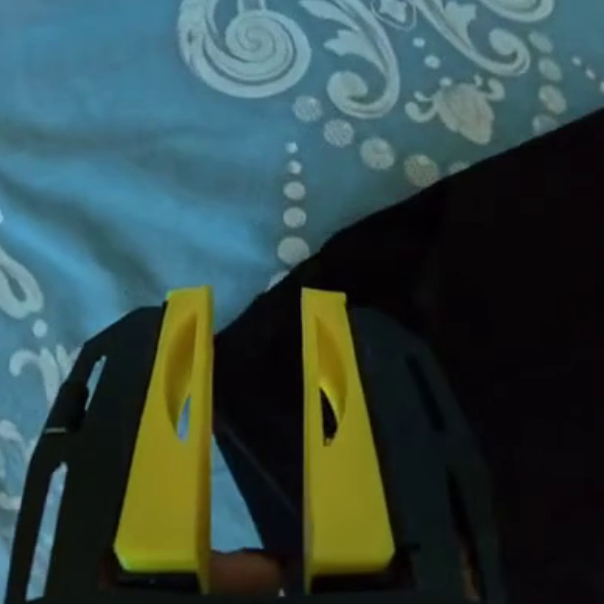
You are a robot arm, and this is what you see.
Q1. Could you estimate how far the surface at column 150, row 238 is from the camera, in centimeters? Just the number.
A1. 32.7

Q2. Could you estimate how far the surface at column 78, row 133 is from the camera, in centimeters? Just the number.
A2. 33.1

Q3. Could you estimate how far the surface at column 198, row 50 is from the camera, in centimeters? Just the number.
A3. 33.8

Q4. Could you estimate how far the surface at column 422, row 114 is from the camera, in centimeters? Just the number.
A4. 33.9

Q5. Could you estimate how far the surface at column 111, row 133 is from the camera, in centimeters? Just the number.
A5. 33.2

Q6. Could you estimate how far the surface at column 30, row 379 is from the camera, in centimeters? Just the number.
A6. 31.8

